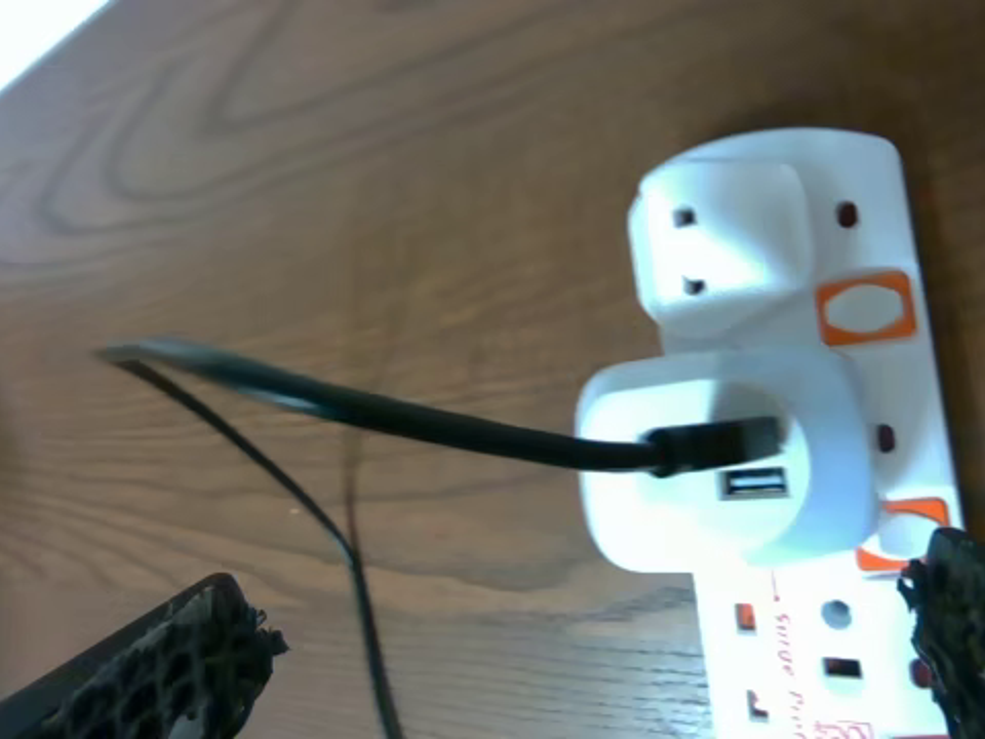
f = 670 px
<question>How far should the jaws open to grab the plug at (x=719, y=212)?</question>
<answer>1.8 inches</answer>
